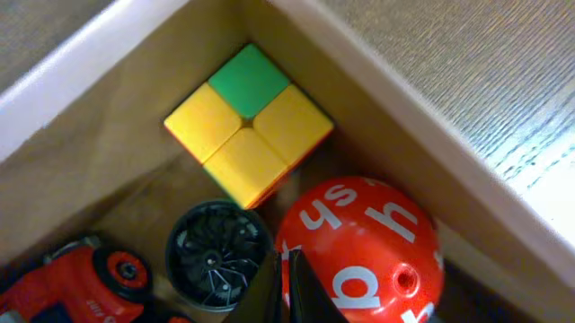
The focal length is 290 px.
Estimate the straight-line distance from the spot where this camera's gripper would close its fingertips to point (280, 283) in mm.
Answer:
21

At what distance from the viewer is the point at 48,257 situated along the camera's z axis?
0.132 m

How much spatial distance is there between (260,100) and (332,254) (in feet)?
0.214

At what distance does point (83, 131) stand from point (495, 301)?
175 millimetres

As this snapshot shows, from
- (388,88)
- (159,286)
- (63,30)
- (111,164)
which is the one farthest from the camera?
(63,30)

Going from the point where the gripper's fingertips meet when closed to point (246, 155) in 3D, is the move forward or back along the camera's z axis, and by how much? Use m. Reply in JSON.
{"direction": "forward", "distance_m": 0.021}

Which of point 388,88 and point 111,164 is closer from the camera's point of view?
point 388,88

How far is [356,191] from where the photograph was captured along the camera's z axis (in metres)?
0.106

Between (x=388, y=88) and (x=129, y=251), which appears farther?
(x=129, y=251)

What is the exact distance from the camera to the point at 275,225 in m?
0.160

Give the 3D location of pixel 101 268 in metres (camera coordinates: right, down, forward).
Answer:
(-0.085, 0.049, 0.132)

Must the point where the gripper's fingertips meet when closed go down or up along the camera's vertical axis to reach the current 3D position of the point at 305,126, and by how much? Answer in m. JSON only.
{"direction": "up", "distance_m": 0.048}

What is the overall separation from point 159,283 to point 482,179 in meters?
0.156

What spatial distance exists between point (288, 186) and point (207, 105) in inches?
2.59

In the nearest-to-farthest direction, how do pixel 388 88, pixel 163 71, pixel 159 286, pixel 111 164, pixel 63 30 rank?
pixel 388 88 → pixel 163 71 → pixel 111 164 → pixel 159 286 → pixel 63 30

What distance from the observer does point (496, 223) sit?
7.4 cm

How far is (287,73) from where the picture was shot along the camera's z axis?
118 mm

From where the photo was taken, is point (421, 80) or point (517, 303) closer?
point (517, 303)

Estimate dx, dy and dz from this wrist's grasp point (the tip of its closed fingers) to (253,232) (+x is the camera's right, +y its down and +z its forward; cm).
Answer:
(-1.6, 0.0, 4.5)

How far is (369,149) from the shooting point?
0.361 feet

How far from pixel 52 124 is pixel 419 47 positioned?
183mm

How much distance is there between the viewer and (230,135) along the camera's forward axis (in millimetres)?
117

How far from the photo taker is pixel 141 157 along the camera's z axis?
0.445 ft

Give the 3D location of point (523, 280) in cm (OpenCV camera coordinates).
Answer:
(7.0, 3.5, 8.6)

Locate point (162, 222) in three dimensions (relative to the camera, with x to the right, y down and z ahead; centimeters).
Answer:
(-7.1, 3.4, 16.3)

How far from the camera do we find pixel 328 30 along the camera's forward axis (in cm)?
7.4

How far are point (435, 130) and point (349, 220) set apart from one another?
0.042 m
